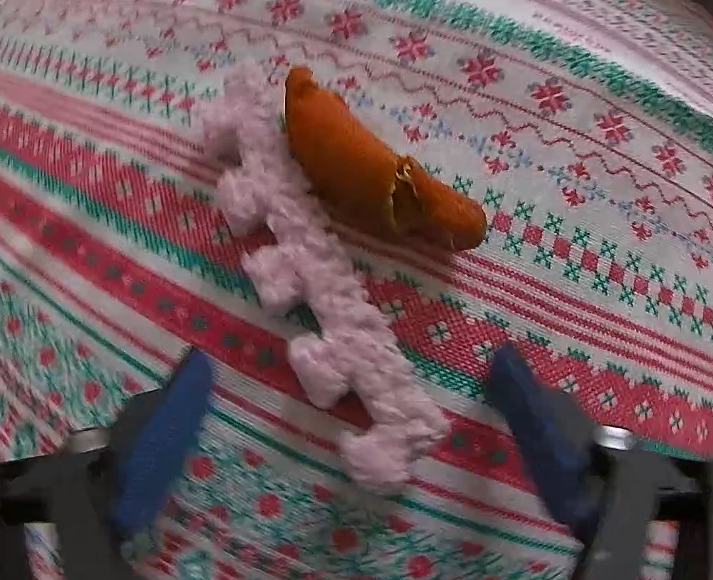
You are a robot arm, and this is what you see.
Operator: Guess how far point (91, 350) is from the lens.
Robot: 0.120 meters
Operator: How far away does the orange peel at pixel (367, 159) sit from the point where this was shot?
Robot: 0.117 meters
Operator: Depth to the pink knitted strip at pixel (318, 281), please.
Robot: 0.115 meters
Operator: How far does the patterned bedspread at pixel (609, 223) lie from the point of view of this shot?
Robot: 0.132 meters
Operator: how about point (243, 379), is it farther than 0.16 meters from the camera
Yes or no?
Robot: no
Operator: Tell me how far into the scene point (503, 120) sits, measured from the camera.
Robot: 0.142 meters
